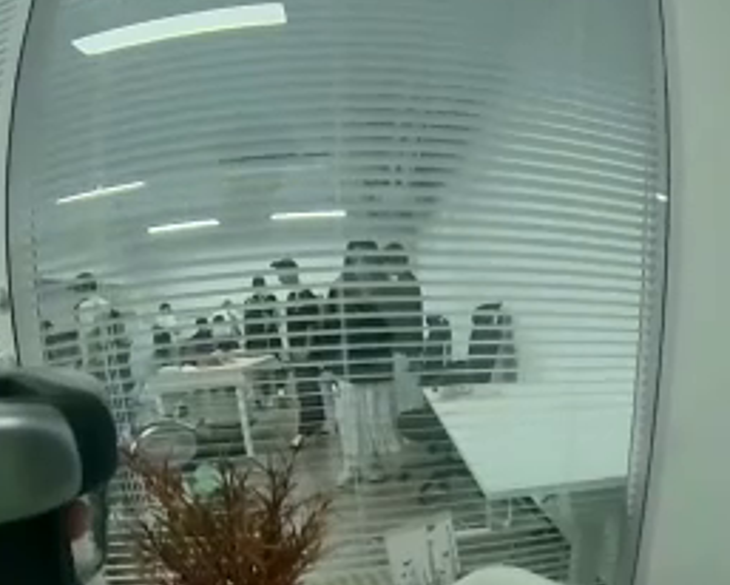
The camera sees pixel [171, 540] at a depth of 386 millimetres.
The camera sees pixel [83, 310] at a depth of 669 millimetres.
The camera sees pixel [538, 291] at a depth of 686 millimetres.
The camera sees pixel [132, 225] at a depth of 677 millimetres.
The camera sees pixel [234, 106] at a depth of 683 millimetres.
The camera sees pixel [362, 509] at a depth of 660 millimetres.
